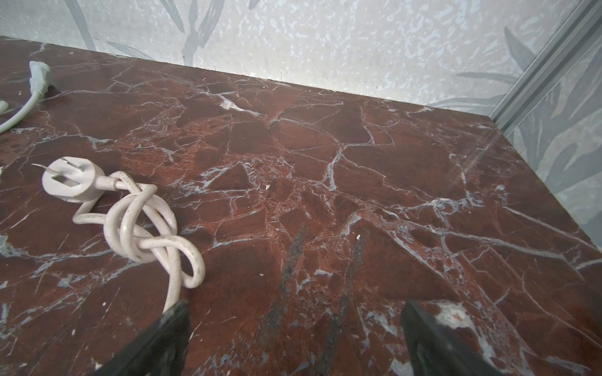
Seen from the camera, the spot at (294, 138) lies at a depth of 11 inches.
The spot at (160, 161) is at a depth of 9 inches.
Checking the spot at (543, 137) against the spot at (279, 173), the farther from the camera turns out to be the spot at (543, 137).
The spot at (524, 249) has a depth from the camera of 8 inches.
In this image, the depth of the spot at (87, 115) is roughly 11 inches.
The spot at (67, 52) has a depth from the camera of 15 inches.
The distance separating the spot at (67, 52) and the spot at (160, 161) is roughly 14 inches.
